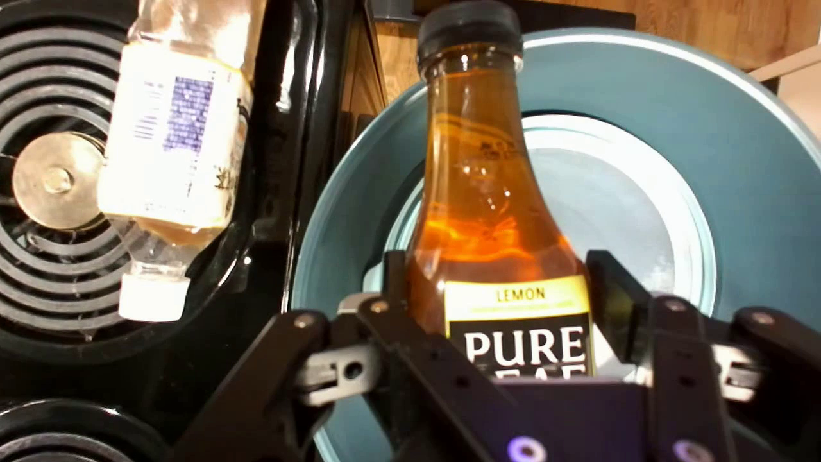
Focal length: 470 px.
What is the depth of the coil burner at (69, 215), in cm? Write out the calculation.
Real size ≈ 20.2 cm
Opposite edges: (69, 27), (69, 344)
Size in pixels = 344 − 27 = 317 px
Depth = focal length × real size / size in pixels = 470 × 20.2 / 317 = 29.9 cm
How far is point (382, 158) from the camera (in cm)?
24.9
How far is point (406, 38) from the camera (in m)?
1.167
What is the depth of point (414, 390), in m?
0.091
